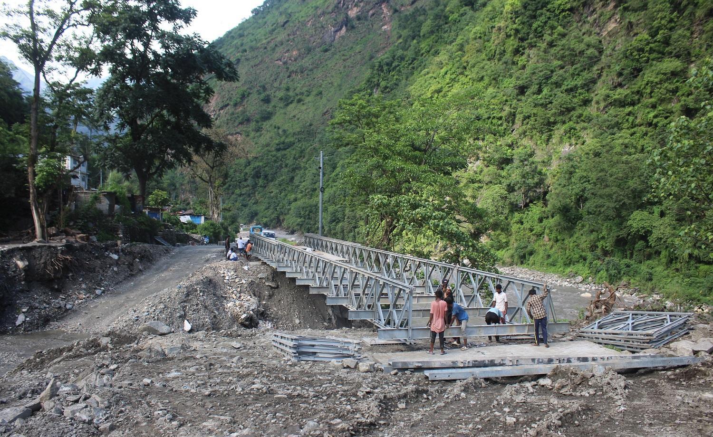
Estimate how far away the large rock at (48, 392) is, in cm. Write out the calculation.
Edges: (56, 381), (41, 402)
Actual span ≈ 39.6 cm
Span in the image = √((56 − 41)² + (402 − 381)²) = 26 px
Focal length ≈ 430 px
Depth = focal length × actual span ÷ span in the image = 430 × 39.6 ÷ 26 = 654.9 cm
